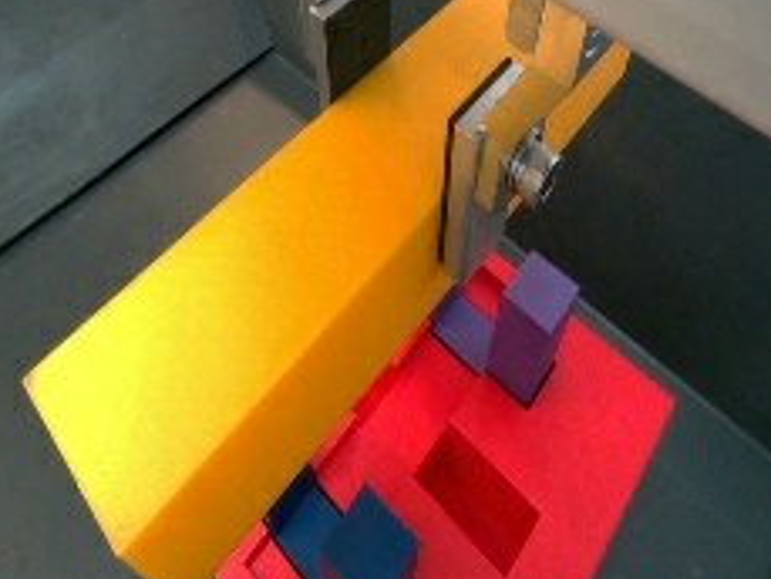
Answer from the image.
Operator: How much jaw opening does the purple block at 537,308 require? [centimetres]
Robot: 3.2 centimeters
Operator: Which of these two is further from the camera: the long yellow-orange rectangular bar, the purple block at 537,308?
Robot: The purple block
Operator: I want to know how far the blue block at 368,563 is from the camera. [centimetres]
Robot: 21.4 centimeters
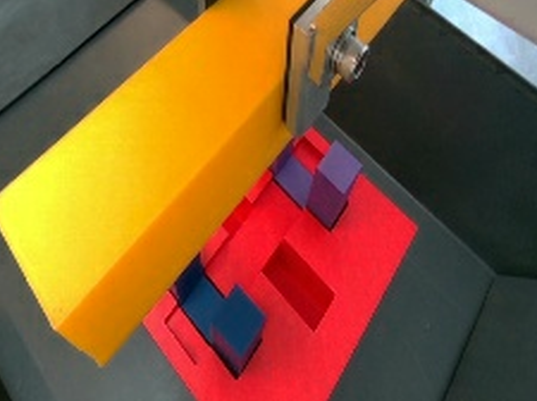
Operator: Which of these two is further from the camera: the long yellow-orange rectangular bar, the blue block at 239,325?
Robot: The blue block
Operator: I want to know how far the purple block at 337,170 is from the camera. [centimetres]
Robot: 33.1 centimeters
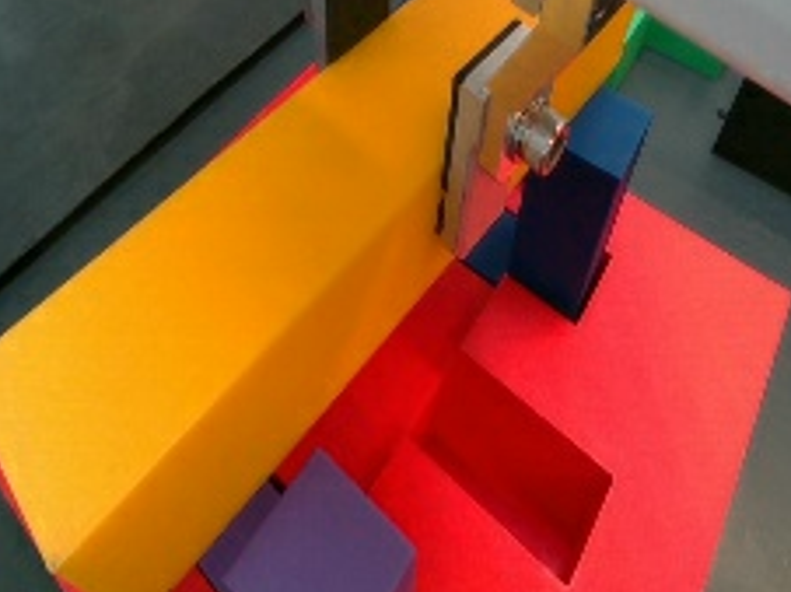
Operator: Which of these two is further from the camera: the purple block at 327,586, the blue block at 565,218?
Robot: The blue block
